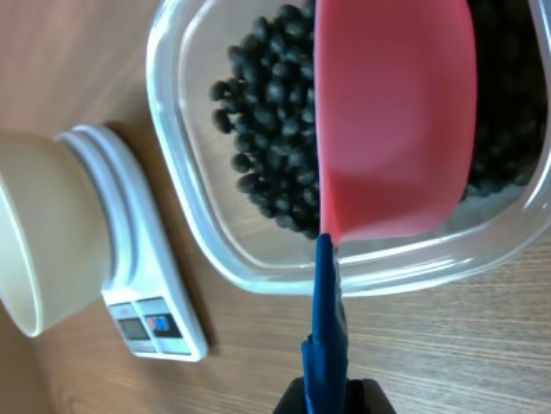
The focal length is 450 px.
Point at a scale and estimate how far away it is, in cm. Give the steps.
Position in the image: (153, 314)
Opposite edges: (83, 125), (169, 359)
Size in pixels = sqrt((169 - 83)^2 + (359 - 125)^2) = 249 px
Real size ≈ 21.4 cm
Depth = focal length * real size / size in pixels = 450 * 21.4 / 249 = 38.7 cm
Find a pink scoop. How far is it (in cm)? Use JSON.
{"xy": [396, 84], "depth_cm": 11.2}
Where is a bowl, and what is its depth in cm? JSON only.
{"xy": [261, 254], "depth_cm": 18.5}
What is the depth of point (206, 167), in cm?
19.3
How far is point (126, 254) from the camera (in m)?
0.361
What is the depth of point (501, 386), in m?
0.200
